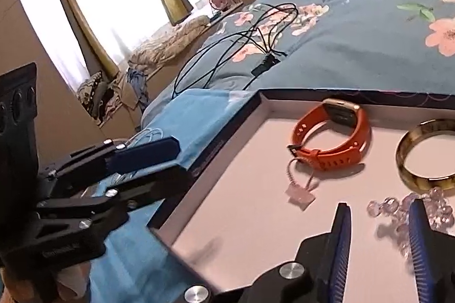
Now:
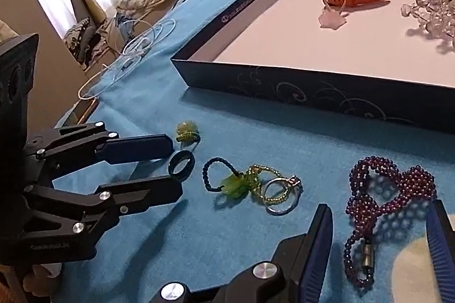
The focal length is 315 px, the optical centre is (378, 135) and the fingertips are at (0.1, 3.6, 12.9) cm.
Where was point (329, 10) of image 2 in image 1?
[297, 181]
